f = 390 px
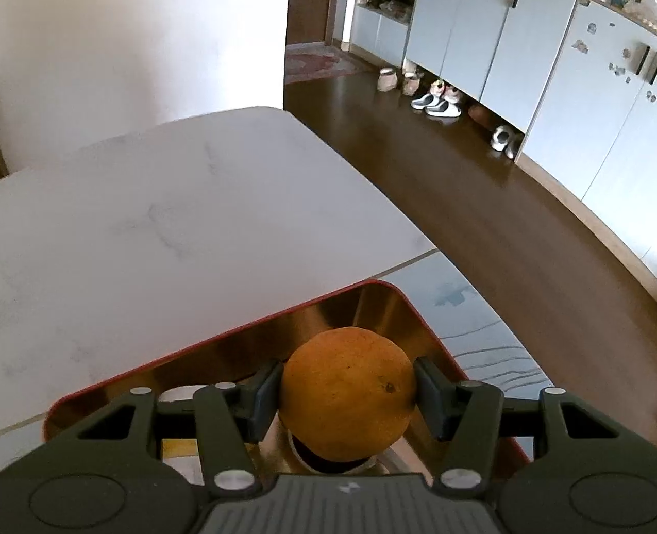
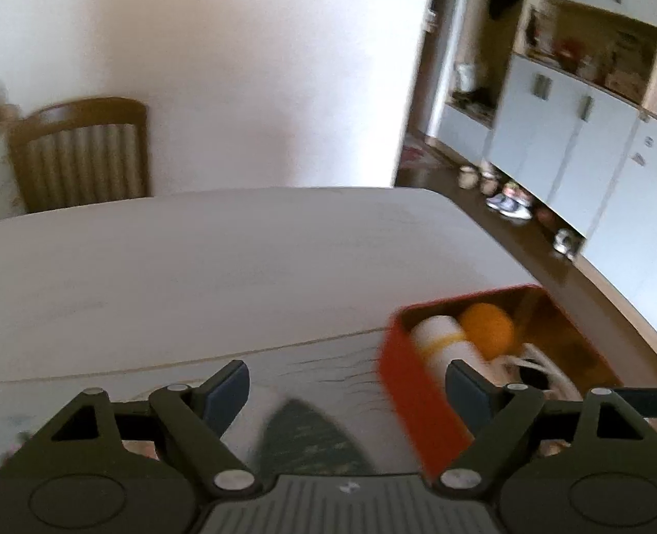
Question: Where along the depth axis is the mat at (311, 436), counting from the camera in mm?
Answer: 283

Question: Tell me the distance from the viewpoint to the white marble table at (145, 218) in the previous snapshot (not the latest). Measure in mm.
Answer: 304

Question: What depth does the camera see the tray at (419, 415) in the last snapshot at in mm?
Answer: 264

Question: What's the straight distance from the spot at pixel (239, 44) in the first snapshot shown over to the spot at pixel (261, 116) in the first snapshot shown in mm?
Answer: 728

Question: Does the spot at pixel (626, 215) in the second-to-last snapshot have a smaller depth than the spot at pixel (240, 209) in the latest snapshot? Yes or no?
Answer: no

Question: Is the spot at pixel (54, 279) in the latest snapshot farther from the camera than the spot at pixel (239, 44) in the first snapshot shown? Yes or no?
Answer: no

